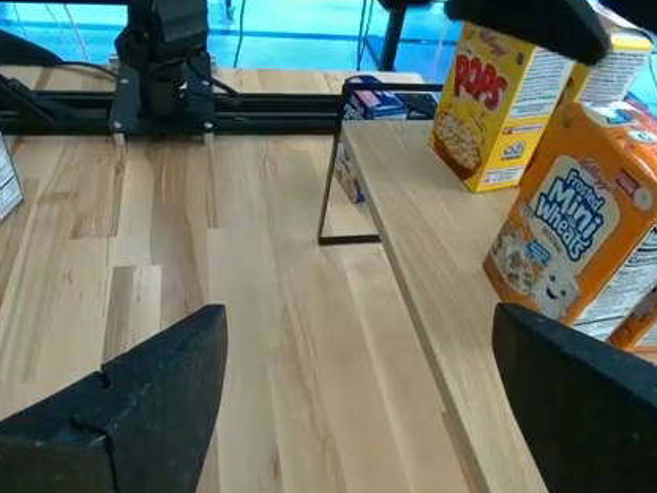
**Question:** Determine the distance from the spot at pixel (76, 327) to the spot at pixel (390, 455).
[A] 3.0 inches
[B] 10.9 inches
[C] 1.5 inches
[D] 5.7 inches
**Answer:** [B]

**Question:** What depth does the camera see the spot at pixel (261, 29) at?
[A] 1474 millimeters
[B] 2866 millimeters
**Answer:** [B]

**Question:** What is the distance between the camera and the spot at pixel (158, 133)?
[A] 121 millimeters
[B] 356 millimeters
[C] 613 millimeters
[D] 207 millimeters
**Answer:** [C]

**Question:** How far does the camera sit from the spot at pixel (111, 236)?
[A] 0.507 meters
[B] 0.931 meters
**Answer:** [A]

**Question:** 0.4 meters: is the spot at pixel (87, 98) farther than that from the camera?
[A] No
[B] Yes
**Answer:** [B]

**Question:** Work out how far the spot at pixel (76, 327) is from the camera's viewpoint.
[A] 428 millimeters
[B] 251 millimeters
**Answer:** [A]

